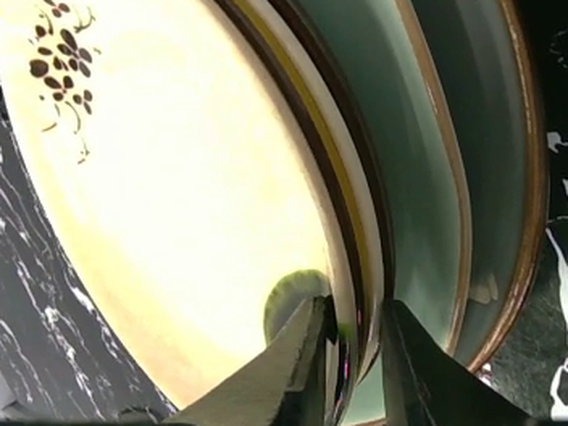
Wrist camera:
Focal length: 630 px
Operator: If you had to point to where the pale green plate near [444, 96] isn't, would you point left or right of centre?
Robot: left
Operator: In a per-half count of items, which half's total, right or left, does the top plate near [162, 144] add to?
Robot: left
